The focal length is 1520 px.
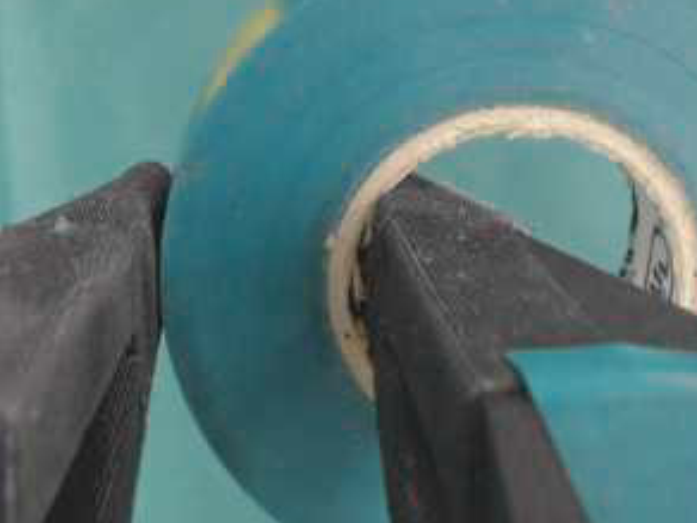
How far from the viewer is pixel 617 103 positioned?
135 mm

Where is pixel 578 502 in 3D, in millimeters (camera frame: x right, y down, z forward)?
(12, 12, 79)

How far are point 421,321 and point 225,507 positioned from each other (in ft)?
1.076

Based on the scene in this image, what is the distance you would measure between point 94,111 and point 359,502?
0.266 metres

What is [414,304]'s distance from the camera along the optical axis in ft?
0.366

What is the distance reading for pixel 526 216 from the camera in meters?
0.424

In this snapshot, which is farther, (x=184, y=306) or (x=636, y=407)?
(x=184, y=306)

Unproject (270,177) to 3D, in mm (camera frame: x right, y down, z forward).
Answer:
(-7, -8, 138)

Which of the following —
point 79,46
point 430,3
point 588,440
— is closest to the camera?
point 588,440

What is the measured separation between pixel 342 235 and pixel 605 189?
0.969ft

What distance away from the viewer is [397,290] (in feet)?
0.396

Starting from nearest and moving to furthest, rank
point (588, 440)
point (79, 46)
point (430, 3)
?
point (588, 440) < point (430, 3) < point (79, 46)

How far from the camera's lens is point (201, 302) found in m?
0.142

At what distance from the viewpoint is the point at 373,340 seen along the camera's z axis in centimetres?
13.8

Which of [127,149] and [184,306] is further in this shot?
[127,149]

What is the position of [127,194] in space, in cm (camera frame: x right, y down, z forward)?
(-2.0, -0.6, 14.0)

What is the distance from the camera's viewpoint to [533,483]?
0.081m

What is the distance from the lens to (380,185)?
0.452 feet

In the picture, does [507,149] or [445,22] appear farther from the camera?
[507,149]

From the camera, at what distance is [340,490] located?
151 mm

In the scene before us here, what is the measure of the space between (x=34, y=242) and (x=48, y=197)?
0.287 m

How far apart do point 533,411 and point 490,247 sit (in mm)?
34

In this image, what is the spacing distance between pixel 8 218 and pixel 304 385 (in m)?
0.271
